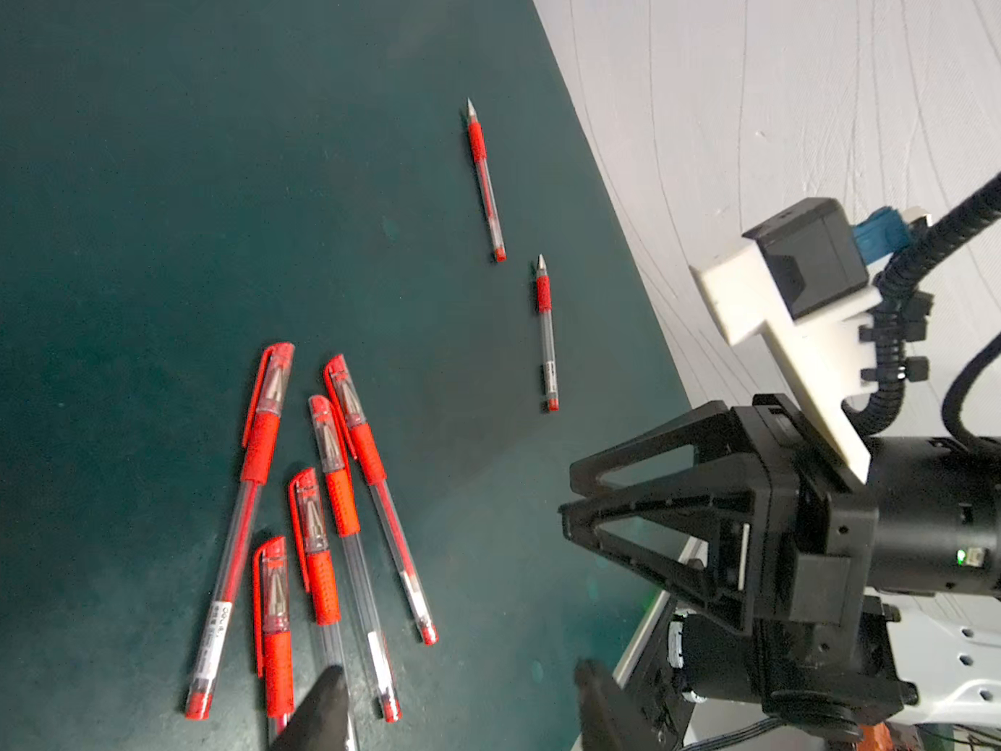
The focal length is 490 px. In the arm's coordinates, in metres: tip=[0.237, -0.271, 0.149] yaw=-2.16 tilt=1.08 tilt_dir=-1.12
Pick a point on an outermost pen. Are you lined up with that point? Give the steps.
Outermost pen: pixel (476, 131)
Spot straight below the gripper: (220, 666)
Offset right in the image: about 0.127 m
Offset up in the image: about 0.363 m
Image right, in the arm's axes = (cos(yaw), sin(yaw)) = (cos(-2.16), sin(-2.16)) = (-0.556, -0.831)
Image up, in the arm's axes = (-sin(yaw), cos(yaw)) = (0.831, -0.556)
Move = offset right * image right + offset up * image up = 0.127 * (-0.556, -0.831) + 0.363 * (0.831, -0.556) = (0.231, -0.307) m
Target = tip + move = (0.237, -0.271) + (0.231, -0.307) = (0.468, -0.578) m
Distance to move = sqrt(0.231^2 + (-0.307)^2) = 0.384 m
Lined up (within 0.02 m)? 0.384 >= 0.02, so no
